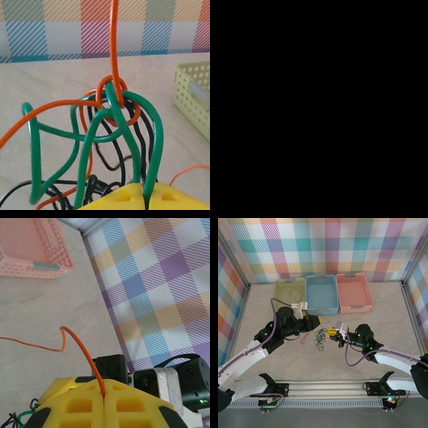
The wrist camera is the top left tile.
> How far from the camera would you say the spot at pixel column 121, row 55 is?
Approximately 75.3 cm.
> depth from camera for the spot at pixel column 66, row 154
I'd estimate 38.7 cm.
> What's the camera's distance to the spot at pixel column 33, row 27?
Looks like 65.5 cm.
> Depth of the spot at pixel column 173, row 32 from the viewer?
It's roughly 74.8 cm from the lens.
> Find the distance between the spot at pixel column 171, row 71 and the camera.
62.1 cm from the camera.
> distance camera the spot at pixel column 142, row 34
Roughly 73.0 cm.
